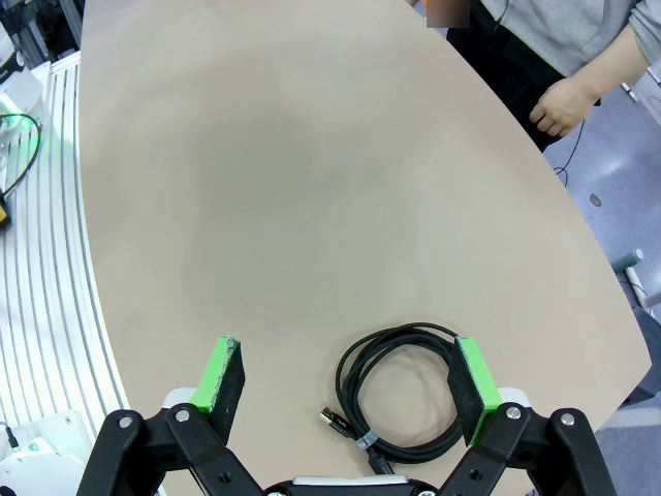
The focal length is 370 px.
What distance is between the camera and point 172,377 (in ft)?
1.049

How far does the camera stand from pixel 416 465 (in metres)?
0.310

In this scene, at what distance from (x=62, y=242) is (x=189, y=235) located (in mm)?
324

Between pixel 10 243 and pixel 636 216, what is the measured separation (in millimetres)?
2609

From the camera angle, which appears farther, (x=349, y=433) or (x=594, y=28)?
(x=594, y=28)

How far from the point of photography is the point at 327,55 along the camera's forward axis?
1.638 feet

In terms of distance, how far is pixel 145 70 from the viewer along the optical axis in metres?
0.464

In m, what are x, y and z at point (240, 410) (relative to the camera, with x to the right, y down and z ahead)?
(-0.085, 0.144, 0.316)

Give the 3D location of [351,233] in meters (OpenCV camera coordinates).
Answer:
(0.021, -0.023, 0.393)

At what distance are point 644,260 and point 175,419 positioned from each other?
2.250 meters

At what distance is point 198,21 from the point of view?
51.7cm

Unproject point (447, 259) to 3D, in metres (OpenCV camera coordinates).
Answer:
(0.126, 0.005, 0.392)

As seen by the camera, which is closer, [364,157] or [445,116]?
[364,157]

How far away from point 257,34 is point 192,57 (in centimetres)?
11.0

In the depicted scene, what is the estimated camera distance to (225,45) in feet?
1.616

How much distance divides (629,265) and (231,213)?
1820 millimetres

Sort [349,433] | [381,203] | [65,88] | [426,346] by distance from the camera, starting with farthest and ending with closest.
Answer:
[65,88] > [381,203] > [426,346] > [349,433]

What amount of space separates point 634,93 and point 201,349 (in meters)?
3.488

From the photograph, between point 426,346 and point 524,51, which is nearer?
point 426,346

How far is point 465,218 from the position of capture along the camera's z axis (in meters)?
0.414

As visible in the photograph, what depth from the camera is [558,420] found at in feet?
0.266

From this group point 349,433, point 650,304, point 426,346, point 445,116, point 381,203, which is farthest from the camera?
point 650,304

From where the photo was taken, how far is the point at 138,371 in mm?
317
